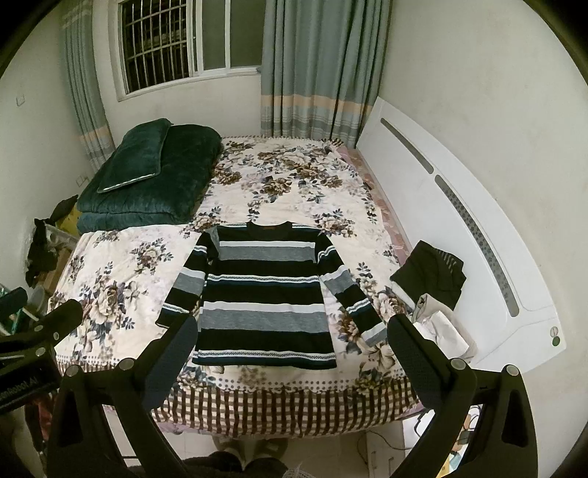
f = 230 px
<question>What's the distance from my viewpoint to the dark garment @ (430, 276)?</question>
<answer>about 0.753 m</answer>
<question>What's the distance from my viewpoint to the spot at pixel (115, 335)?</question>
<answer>about 0.604 m</answer>
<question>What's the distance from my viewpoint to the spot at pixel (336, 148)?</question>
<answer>about 1.474 m</answer>
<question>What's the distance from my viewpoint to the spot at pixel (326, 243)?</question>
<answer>about 0.926 m</answer>
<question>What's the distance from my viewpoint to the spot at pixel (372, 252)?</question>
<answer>about 0.936 m</answer>
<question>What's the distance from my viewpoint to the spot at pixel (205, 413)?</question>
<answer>about 0.505 m</answer>
